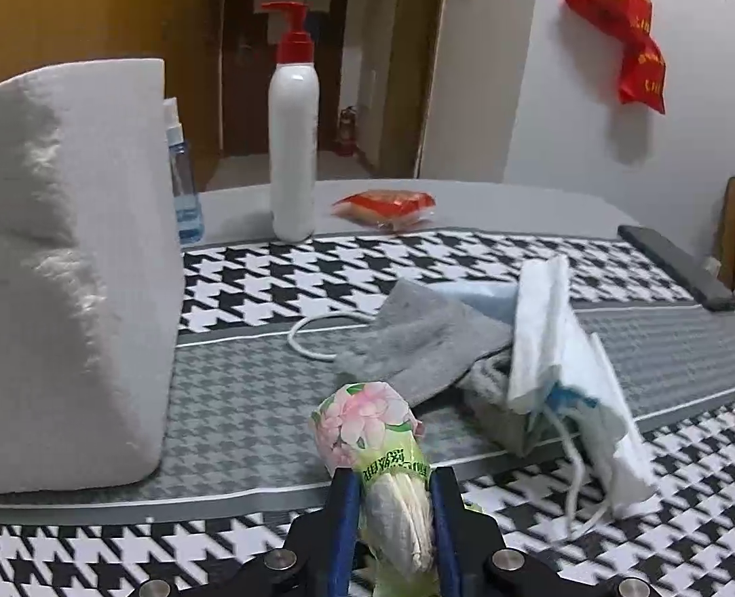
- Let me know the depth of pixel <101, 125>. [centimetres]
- I'd say 11.6cm.
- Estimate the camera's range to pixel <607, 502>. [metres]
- 0.148m from the camera.
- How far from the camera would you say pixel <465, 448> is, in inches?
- It's roughly 7.0in from the lens.
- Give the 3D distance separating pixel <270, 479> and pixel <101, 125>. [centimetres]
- Somewhere around 15.3cm.
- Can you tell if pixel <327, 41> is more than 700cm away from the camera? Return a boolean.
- false
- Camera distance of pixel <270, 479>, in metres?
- It's roughly 0.158m from the lens.
